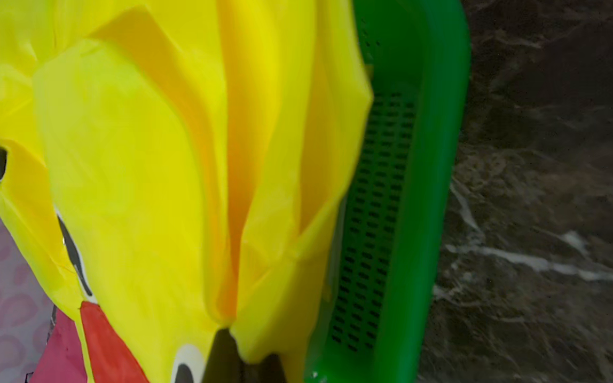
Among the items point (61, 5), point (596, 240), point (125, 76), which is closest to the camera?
point (125, 76)

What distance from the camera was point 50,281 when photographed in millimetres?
205

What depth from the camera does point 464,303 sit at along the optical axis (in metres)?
0.24

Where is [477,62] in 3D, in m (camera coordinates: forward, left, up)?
(0.243, -0.104, 0.077)

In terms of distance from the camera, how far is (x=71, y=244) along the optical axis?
0.15 m

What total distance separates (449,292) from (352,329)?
0.07m

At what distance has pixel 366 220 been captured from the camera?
27.1 cm

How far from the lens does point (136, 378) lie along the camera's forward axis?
0.509 feet

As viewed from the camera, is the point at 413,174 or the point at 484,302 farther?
the point at 484,302

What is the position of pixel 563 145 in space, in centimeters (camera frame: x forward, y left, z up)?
(22.0, -13.1, 2.5)

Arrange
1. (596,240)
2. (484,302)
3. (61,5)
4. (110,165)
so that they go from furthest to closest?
(484,302)
(596,240)
(61,5)
(110,165)

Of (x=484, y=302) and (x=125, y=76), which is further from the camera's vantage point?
(x=484, y=302)

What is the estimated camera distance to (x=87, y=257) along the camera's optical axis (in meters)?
0.14

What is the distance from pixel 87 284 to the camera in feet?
0.50

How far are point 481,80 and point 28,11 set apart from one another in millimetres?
263

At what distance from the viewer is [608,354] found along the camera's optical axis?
0.685ft

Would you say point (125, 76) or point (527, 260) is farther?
point (527, 260)

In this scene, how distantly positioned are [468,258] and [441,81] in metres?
0.12

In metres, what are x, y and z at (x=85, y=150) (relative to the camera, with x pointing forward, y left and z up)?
(0.117, 0.080, 0.014)

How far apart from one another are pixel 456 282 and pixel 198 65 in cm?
21.2

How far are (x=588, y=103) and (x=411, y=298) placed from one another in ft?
0.47

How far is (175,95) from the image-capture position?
8.4cm
